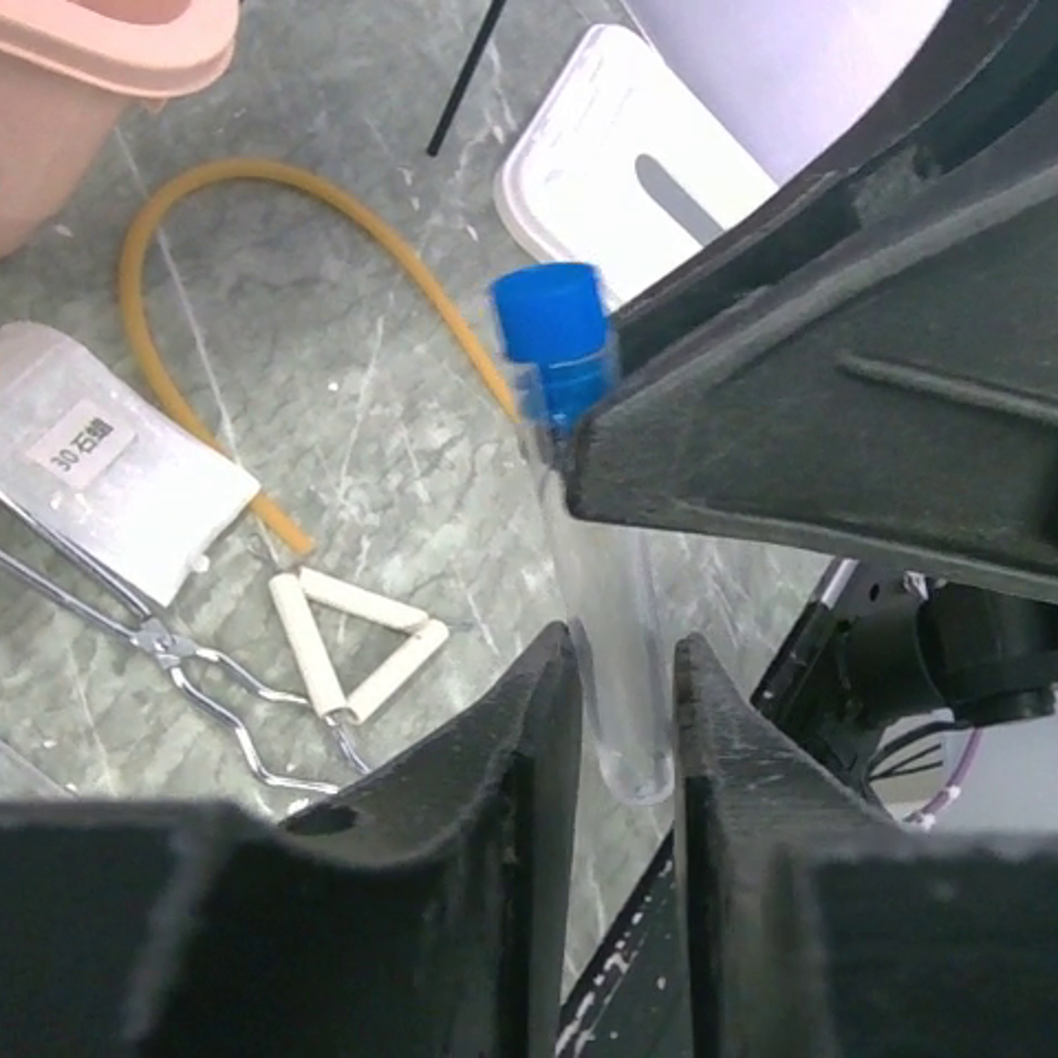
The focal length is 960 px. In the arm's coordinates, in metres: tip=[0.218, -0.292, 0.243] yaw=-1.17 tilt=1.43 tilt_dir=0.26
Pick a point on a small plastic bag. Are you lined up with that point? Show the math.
Small plastic bag: pixel (27, 413)
Spot straight below the gripper: (631, 646)
Error right in the picture: about -0.076 m
Error up in the picture: about 0.122 m
Picture right, in the arm's axes = (cos(yaw), sin(yaw)) = (cos(-1.17), sin(-1.17)) = (0.390, -0.921)
Picture up, in the arm's axes = (-sin(yaw), cos(yaw)) = (0.921, 0.390)
Move = error right * picture right + error up * picture up = -0.076 * (0.390, -0.921) + 0.122 * (0.921, 0.390) = (0.083, 0.118) m
Goal = tip + move = (0.218, -0.292) + (0.083, 0.118) = (0.301, -0.174) m
Distance to move = sqrt(0.083^2 + 0.118^2) = 0.144 m
Lined up (within 0.02 m)? 0.144 >= 0.02, so no
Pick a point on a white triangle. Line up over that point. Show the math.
White triangle: pixel (305, 585)
Spot straight below the gripper: (631, 646)
Error right in the picture: about 0.025 m, after correcting for the viewing angle (in raw pixels, the point is left of the landing spot)
Error up in the picture: about 0.095 m
Picture right, in the arm's axes = (cos(yaw), sin(yaw)) = (cos(-1.17), sin(-1.17)) = (0.390, -0.921)
Picture up, in the arm's axes = (-sin(yaw), cos(yaw)) = (0.921, 0.390)
Move = error right * picture right + error up * picture up = 0.025 * (0.390, -0.921) + 0.095 * (0.921, 0.390) = (0.097, 0.014) m
Goal = tip + move = (0.218, -0.292) + (0.097, 0.014) = (0.315, -0.278) m
Distance to move = sqrt(0.097^2 + 0.014^2) = 0.098 m
Lined up already (within 0.02 m)? 0.098 >= 0.02, so no
